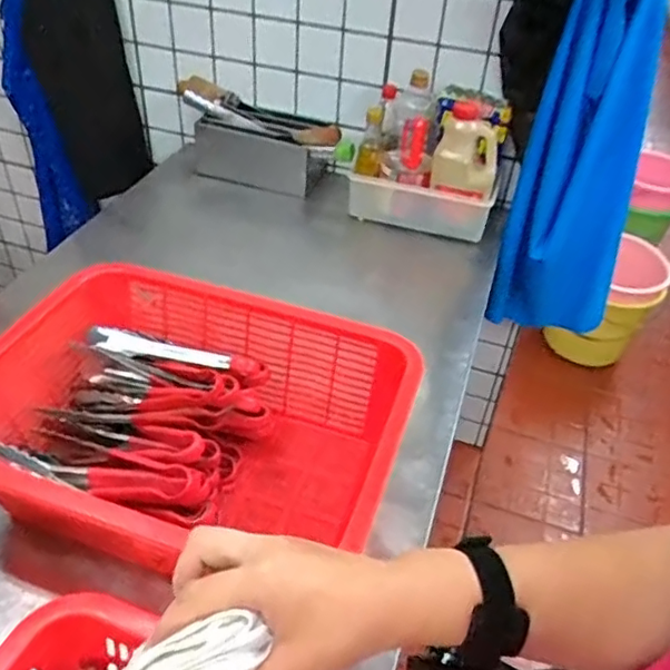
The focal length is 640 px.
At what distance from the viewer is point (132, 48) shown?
1401 millimetres

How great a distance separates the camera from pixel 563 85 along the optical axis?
1.02 metres

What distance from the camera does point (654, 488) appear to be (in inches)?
69.72

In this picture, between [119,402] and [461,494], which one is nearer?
[119,402]

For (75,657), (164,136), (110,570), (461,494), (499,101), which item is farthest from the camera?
(461,494)

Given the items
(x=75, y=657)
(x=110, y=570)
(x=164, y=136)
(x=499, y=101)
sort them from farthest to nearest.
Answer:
(x=164, y=136), (x=499, y=101), (x=110, y=570), (x=75, y=657)

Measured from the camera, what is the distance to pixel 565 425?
6.096 ft

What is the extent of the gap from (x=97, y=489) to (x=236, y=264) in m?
0.66

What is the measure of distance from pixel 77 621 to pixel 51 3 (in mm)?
1330

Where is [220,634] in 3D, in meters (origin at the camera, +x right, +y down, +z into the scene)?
(-0.064, 0.169, 0.358)

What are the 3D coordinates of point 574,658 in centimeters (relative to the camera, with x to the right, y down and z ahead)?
(15.0, 20.2, 39.7)

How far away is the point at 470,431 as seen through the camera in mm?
1768

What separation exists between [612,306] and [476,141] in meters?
0.91

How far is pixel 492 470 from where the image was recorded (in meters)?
1.77

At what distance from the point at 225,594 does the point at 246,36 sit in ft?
3.96

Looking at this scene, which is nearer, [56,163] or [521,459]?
[56,163]

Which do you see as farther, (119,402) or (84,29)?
(84,29)

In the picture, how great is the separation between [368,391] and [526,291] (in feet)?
2.10

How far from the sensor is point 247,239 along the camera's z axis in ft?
4.17

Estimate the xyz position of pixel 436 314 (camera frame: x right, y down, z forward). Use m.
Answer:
(0.189, -0.038, 1.183)

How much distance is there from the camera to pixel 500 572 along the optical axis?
396 mm

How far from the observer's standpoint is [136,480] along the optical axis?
0.69 meters

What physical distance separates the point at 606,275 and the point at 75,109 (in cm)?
126.5
